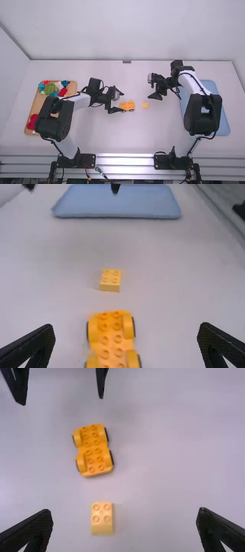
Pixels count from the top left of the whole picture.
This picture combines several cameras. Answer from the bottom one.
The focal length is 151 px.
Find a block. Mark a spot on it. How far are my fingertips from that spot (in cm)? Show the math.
Where the fingertips would meet: at (124, 516), depth ≈ 9.5 cm
Block: at (102, 518), depth ≈ 22.0 cm
Forward = object depth − fingertip depth = 22.0 − 9.5 = 12.5 cm
Right of the fingertips ≈ -3.1 cm
Down from the fingertips ≈ 4.9 cm
Total distance = √(forward² + right² + down²) = √(12.5² + (-3.1)² + 4.9²) = 13.8 cm
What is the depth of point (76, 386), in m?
0.337
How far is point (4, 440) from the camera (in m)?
0.292
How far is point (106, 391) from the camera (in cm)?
32.9
